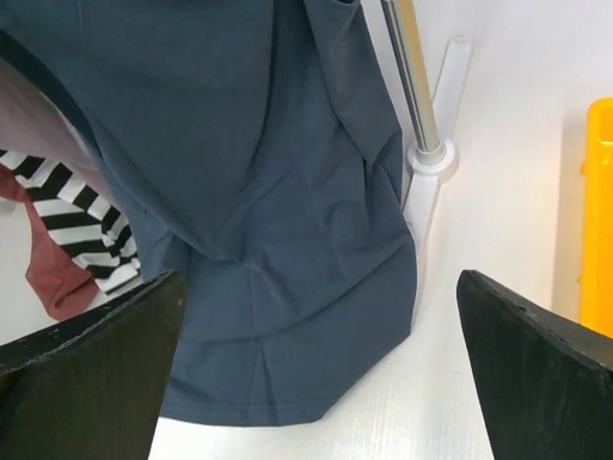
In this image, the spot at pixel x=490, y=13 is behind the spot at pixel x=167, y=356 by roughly 19.1 inches.
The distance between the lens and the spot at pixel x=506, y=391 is 4.3 inches.
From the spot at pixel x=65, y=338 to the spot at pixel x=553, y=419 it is 3.7 inches.
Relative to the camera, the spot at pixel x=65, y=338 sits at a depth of 3.6 inches.
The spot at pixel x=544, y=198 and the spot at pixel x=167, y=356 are 18.8 inches apart.
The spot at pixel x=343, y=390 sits 18.3 inches from the camera.
